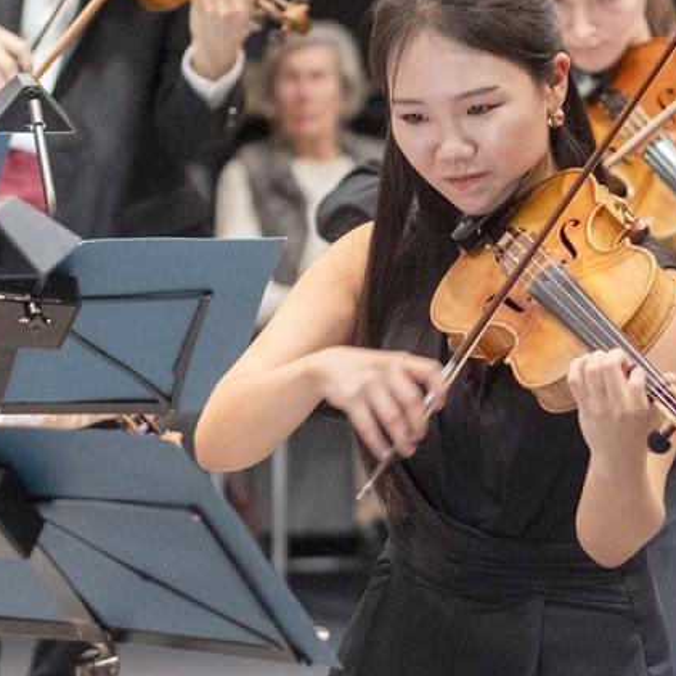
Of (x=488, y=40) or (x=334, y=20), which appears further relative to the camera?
(x=334, y=20)

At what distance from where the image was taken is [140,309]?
5308mm

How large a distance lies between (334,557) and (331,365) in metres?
10.3

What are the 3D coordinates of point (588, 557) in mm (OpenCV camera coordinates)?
(216, 189, 4868)

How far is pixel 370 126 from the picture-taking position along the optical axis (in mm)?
15435

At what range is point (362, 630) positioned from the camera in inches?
197

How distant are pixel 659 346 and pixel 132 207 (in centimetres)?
364

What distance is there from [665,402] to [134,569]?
466 mm

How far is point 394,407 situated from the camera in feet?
14.9

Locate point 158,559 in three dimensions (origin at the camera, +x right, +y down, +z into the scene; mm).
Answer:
(-148, 183, 4660)

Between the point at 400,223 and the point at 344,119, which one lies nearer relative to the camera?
the point at 400,223

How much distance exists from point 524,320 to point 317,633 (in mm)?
364

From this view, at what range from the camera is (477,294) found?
480 cm

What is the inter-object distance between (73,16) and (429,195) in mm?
3071

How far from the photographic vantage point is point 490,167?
190 inches

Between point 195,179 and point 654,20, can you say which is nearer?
point 654,20

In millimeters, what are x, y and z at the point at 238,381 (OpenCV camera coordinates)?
(-86, 37, 4878)

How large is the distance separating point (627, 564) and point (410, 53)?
0.49 metres

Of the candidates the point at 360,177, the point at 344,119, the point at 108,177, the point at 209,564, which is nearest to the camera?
the point at 209,564

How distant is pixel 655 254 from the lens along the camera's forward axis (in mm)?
4900

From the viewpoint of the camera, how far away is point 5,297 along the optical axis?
5103mm

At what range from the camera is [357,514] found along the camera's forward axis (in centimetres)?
1459

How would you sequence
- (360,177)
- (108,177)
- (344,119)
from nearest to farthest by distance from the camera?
(360,177), (108,177), (344,119)
